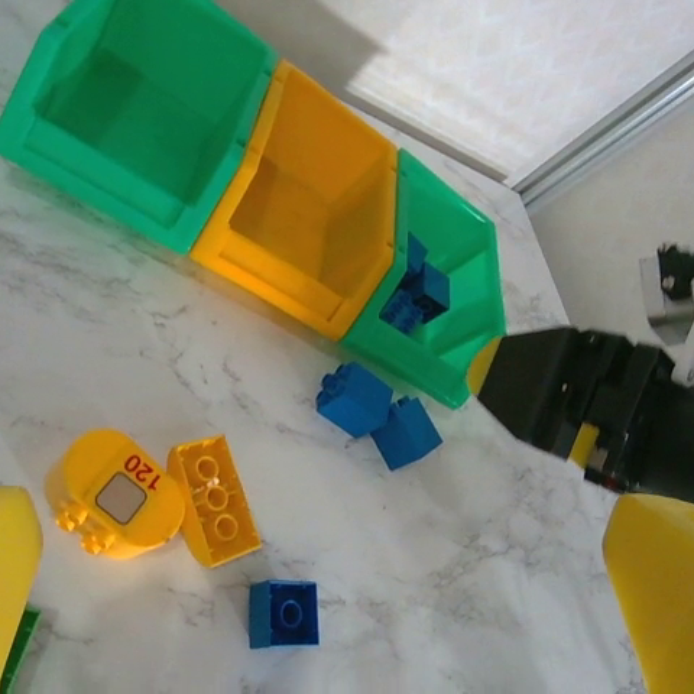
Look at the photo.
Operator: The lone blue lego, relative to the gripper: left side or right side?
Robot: Left
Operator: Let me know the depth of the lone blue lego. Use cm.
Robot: 29.6 centimeters
